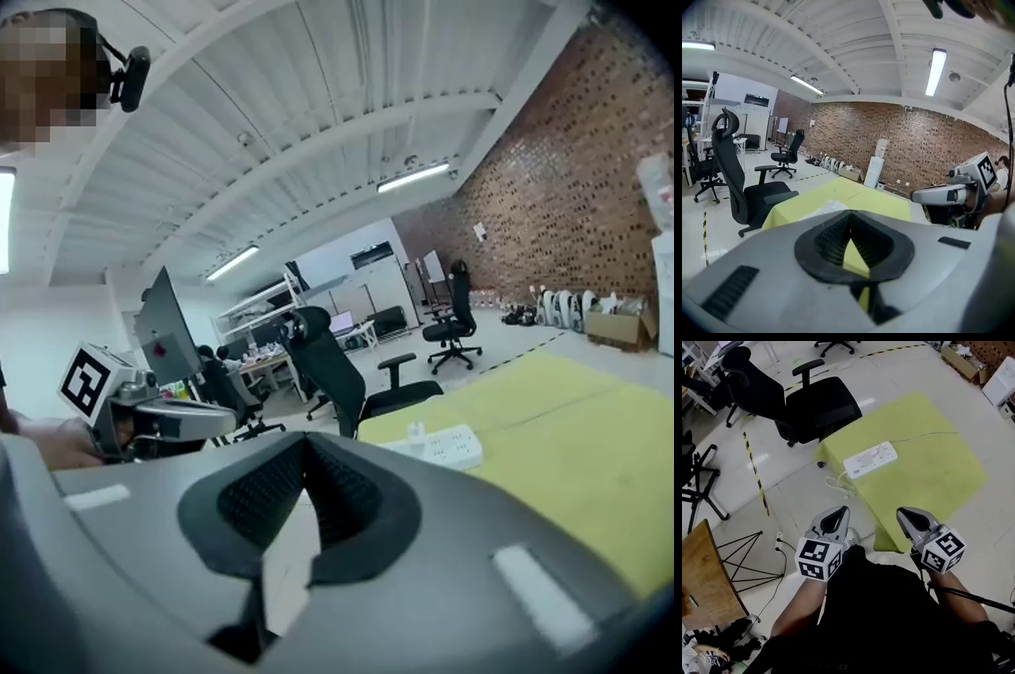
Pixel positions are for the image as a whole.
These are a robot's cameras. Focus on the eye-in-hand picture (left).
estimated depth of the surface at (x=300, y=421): 86.3 in
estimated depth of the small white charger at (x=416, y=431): 12.5 in
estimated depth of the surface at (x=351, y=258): 207.5 in
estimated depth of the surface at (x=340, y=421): 40.6 in
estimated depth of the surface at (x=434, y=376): 82.2 in
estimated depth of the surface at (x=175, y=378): 49.1 in
